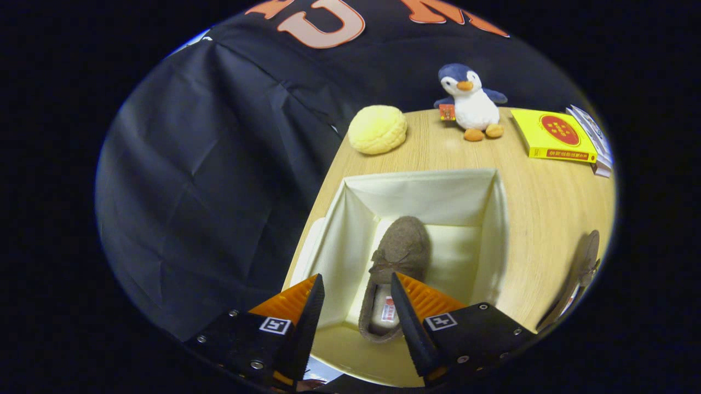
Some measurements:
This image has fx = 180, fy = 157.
Find the open storage box. Give the pixel, then the depth in inches.
(495, 219), 6 in
At which pixel can you see a yellow bun-shaped cushion, and how far away, in inches?
(378, 129), 16 in
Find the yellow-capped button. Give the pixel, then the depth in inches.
No yellow-capped button in view, so I can't say.
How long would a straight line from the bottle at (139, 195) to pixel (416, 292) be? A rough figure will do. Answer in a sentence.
This photo doesn't show any bottle.
Under 50 in from the camera, pixel (264, 191)? (yes/no)
yes
